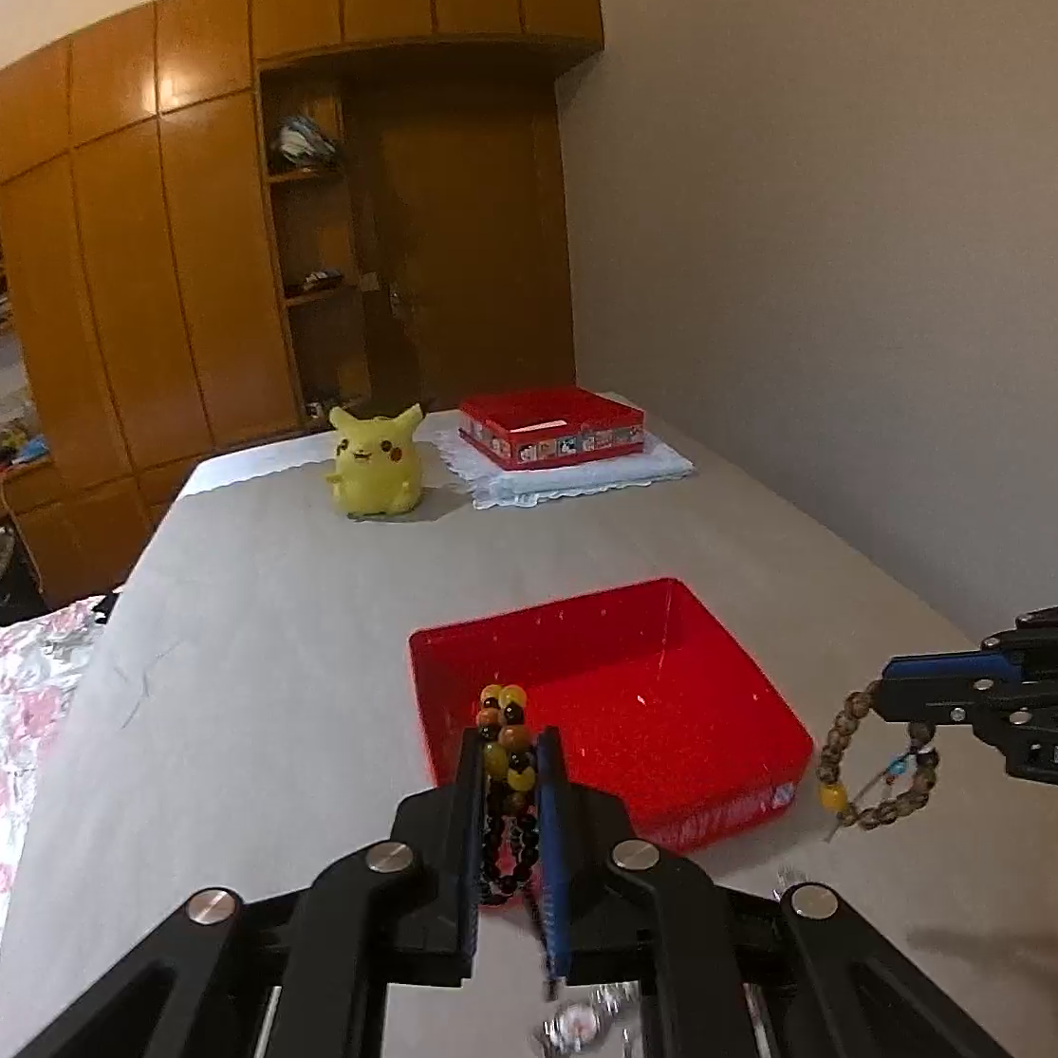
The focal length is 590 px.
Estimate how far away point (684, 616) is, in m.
0.521
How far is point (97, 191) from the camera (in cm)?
133.0
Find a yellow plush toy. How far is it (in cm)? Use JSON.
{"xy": [376, 464], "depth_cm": 75.9}
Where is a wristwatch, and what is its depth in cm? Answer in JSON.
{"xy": [574, 1030], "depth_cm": 26.3}
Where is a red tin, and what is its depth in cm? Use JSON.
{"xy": [551, 428], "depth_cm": 85.3}
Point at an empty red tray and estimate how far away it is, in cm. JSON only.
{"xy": [630, 690], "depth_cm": 50.5}
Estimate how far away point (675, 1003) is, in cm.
5.4
